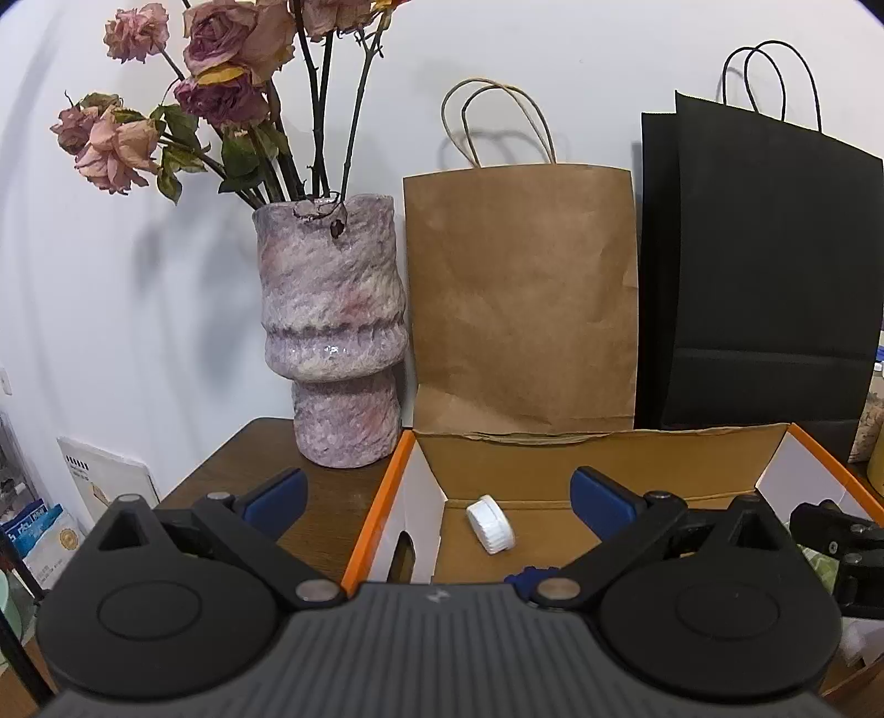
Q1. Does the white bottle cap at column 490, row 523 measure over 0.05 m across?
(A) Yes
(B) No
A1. (B)

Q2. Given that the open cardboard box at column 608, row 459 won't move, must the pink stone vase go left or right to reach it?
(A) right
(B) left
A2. (A)

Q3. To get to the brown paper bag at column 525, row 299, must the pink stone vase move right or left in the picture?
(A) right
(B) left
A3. (A)

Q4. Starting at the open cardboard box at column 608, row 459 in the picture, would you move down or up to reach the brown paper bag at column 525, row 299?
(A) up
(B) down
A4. (A)

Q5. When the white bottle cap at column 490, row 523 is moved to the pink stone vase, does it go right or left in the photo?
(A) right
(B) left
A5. (B)

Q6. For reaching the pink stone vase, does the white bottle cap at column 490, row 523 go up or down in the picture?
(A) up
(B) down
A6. (A)

